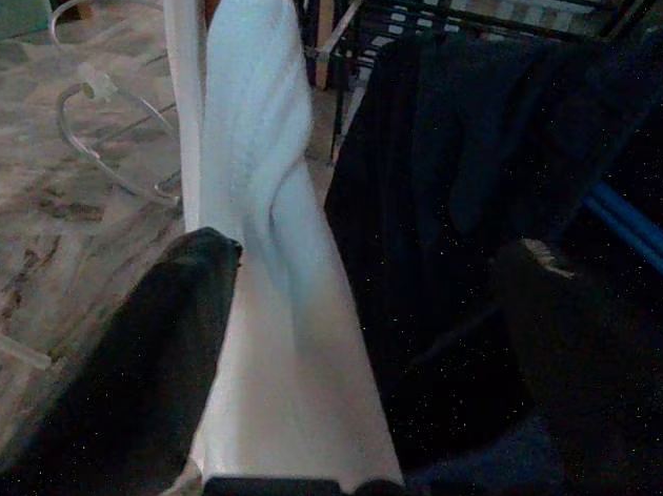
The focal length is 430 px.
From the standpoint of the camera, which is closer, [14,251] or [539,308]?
[539,308]

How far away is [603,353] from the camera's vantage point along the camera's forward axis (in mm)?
66

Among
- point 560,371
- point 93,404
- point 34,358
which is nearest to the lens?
point 93,404

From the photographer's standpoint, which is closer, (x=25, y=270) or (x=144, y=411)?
(x=144, y=411)

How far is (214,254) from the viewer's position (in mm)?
82

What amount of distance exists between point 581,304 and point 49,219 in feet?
3.86

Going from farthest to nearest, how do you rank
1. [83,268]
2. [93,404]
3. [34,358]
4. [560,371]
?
[83,268] → [34,358] → [560,371] → [93,404]

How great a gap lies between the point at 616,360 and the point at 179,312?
67mm

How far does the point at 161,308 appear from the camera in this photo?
65 mm

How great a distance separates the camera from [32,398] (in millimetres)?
744

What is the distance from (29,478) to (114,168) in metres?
1.26

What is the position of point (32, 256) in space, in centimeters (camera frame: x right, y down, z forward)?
(-65.5, 1.9, 93.6)

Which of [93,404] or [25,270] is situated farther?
[25,270]

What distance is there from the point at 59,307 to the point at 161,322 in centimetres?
96.5

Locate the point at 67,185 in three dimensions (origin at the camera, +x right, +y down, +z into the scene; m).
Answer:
(-0.672, -0.160, 1.089)

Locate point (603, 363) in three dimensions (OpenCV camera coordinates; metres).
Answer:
(0.042, 0.018, 0.066)

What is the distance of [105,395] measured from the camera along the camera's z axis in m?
0.06

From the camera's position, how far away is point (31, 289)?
2.906ft

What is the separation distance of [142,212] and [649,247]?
1.07 metres

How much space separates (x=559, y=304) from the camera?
7.6 centimetres

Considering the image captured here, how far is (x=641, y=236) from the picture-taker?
18.0 cm

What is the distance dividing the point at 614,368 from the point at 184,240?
0.266ft

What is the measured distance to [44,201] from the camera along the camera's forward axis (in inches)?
41.13
